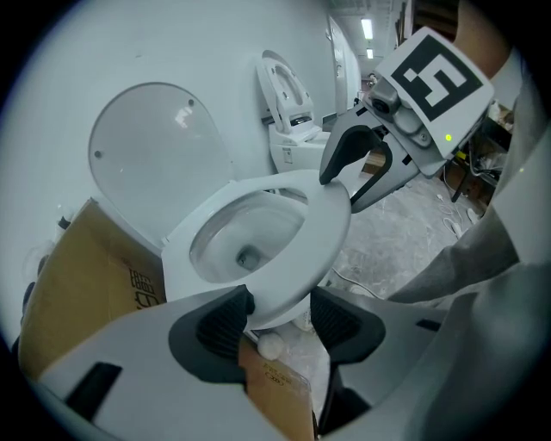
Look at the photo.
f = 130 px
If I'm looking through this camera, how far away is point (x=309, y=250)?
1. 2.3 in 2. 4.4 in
2. 4.4 in
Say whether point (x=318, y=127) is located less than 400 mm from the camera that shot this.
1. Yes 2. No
2. No
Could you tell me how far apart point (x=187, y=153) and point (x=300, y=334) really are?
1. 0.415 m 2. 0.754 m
2. 0.754 m
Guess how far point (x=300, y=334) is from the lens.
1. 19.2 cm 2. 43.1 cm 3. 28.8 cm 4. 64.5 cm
2. 43.1 cm
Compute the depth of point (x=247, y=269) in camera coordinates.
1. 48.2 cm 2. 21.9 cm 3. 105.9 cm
1. 48.2 cm
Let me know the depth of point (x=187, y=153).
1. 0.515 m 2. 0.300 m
2. 0.300 m
